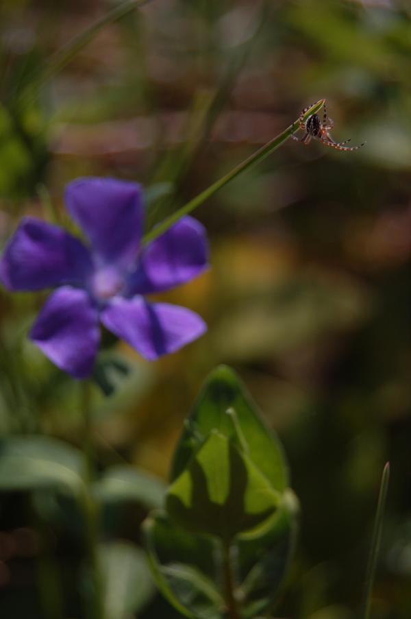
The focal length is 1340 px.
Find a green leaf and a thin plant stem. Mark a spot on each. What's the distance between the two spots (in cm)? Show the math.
Green leaf: at (231, 427), depth ≈ 26.0 cm
Thin plant stem: at (229, 175), depth ≈ 25.0 cm
Difference across the image ≈ 4.8 cm
Depth difference = 26.0 - 25.0 = 1.0 cm
Straight-line distance = sqrt(difference across the image^2 + depth difference^2) = sqrt(4.8^2 + 1.0^2) = 4.9 cm
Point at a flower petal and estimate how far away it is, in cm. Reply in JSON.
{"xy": [152, 325], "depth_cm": 28.3}
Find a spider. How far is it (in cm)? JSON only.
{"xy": [320, 131], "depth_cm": 27.0}
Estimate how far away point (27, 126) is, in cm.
34.8
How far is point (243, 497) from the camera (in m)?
0.262
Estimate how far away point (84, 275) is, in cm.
30.1
